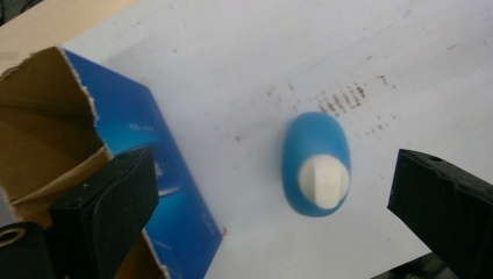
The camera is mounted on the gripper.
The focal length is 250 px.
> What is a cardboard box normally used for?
Holding or packaging things
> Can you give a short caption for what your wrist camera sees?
A blue and white rounded object lies on a scuffed white surface beside an open blue cardboard box.
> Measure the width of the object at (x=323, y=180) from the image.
To fit around the object at (x=323, y=180), the fingers should spread 1.2 inches.
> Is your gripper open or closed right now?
Open
